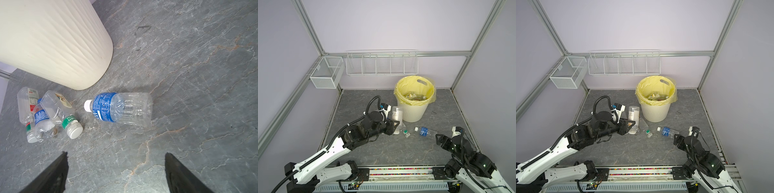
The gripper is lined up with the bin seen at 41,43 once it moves 0.131 metres left and 0.077 metres up.
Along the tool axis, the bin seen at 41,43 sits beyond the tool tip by 0.157 metres.
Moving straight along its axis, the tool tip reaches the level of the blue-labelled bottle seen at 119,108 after 0.123 metres.
